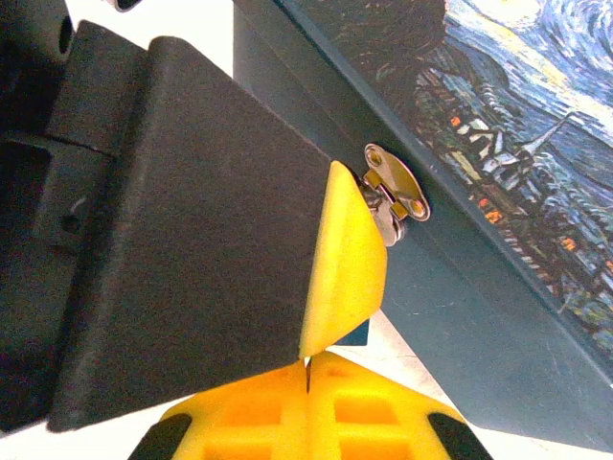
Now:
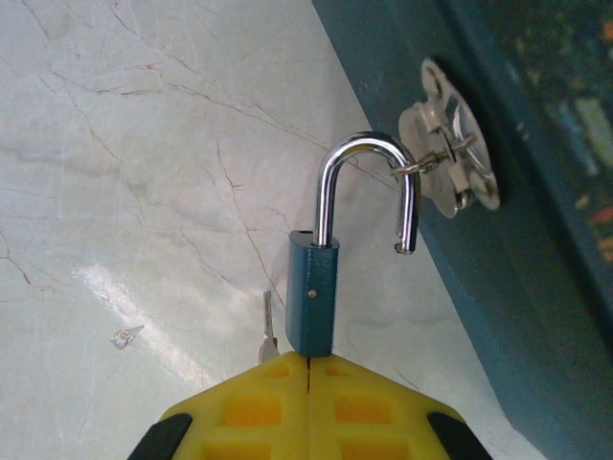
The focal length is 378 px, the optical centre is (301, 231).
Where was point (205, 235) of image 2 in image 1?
hidden
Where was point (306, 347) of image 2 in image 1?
moved
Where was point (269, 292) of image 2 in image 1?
hidden
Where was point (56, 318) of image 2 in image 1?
out of view
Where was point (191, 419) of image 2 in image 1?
on the gripper
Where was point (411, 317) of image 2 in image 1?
hidden
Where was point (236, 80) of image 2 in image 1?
hidden
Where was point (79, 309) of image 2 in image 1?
out of view
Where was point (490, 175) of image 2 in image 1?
on the gripper
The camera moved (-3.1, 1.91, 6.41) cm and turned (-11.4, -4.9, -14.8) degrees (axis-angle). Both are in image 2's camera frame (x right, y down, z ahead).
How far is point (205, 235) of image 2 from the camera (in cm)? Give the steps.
Match in image 1: hidden, so can't triangulate
Estimated depth ≈ 12.0 cm
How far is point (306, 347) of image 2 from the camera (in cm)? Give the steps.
Match in image 1: it moved, so can't triangulate
Estimated depth ≈ 8.4 cm
